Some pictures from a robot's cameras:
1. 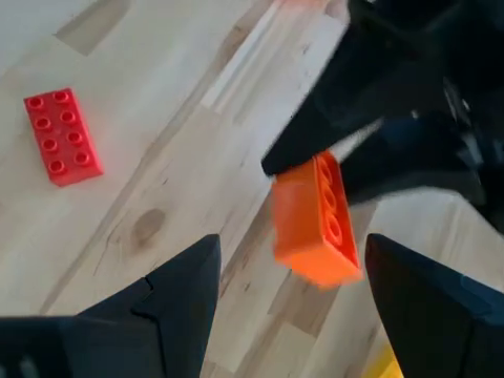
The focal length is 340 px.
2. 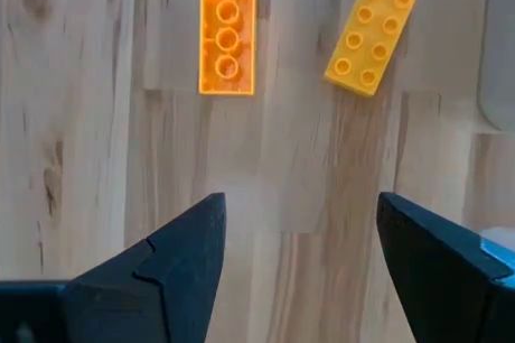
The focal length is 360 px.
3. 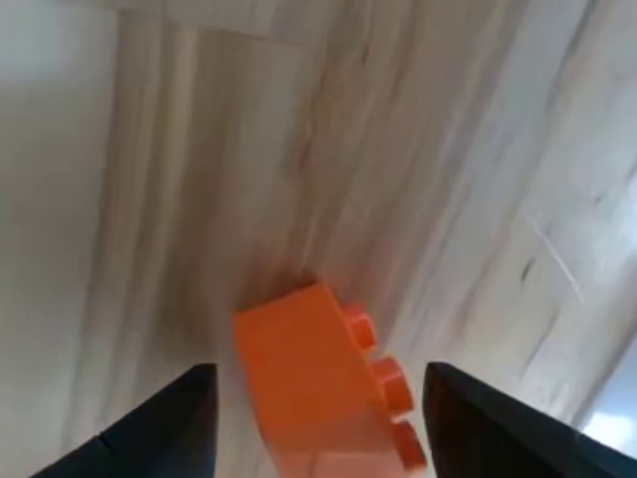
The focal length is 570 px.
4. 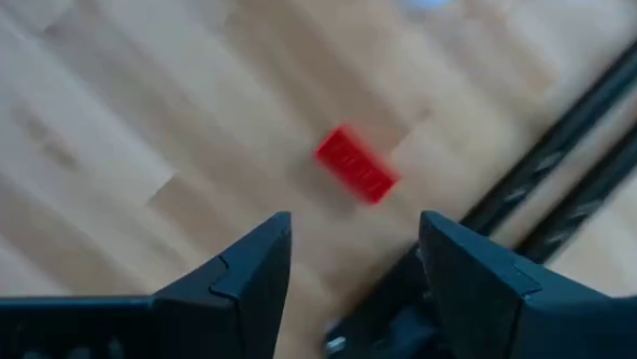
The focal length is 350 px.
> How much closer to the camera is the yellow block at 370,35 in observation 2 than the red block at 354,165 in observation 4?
0.063 m
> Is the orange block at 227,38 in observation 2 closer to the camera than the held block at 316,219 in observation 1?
no
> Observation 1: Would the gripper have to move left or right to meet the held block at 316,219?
right
